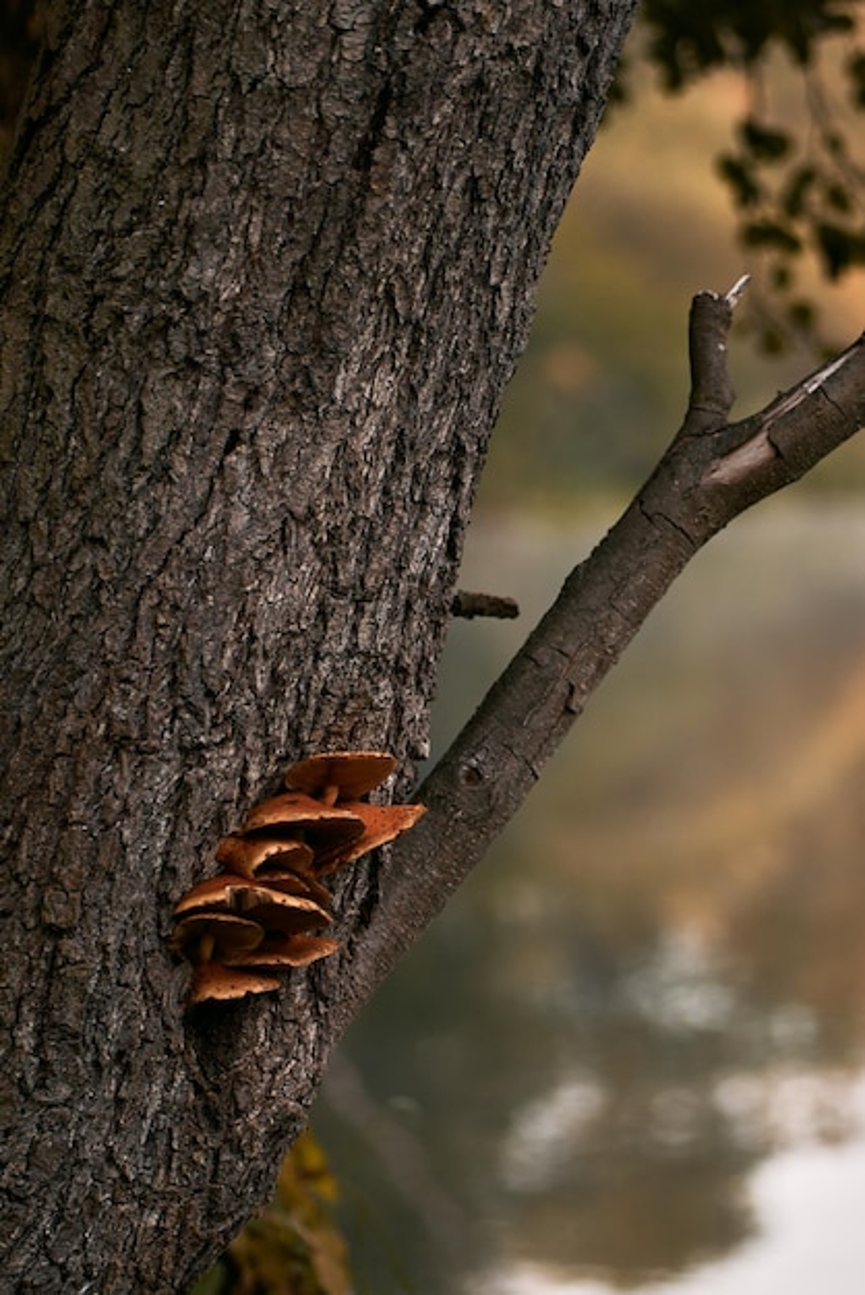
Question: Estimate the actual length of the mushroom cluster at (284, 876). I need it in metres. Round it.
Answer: 0.17 m end to end.

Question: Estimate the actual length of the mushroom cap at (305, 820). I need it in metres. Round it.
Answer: 0.06 m end to end.

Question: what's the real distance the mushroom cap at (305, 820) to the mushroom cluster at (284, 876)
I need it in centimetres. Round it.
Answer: Around 3 cm.

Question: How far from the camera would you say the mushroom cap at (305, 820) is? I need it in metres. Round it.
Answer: 1.43 m.

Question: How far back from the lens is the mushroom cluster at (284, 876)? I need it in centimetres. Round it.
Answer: It's about 143 cm away.

